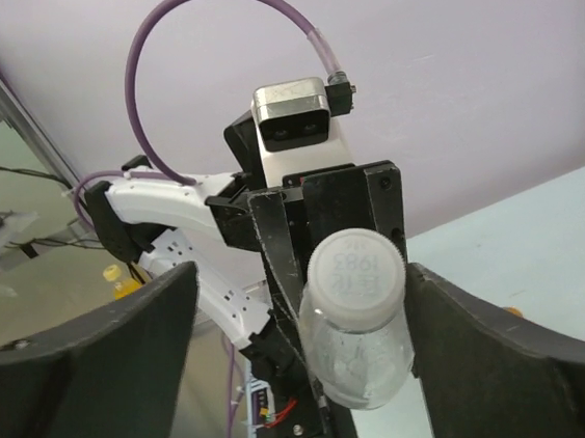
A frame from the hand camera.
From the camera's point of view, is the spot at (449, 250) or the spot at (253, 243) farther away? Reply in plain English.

It's the spot at (449, 250).

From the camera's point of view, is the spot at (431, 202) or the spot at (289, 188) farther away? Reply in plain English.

It's the spot at (431, 202).

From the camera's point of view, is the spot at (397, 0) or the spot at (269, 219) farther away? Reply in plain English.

It's the spot at (397, 0).

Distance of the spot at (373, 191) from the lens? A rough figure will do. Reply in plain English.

26 centimetres or so.

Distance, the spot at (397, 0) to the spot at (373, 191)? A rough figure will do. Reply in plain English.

Best guess: 58 centimetres.

